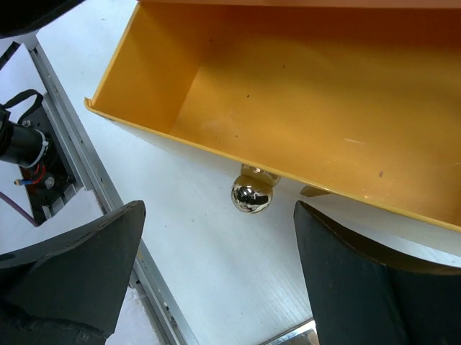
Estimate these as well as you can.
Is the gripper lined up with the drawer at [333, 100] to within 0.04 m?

no

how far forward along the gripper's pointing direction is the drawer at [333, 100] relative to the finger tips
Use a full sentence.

Along the tool axis, the drawer at [333, 100] sits beyond the tool tip by 0.074 m.

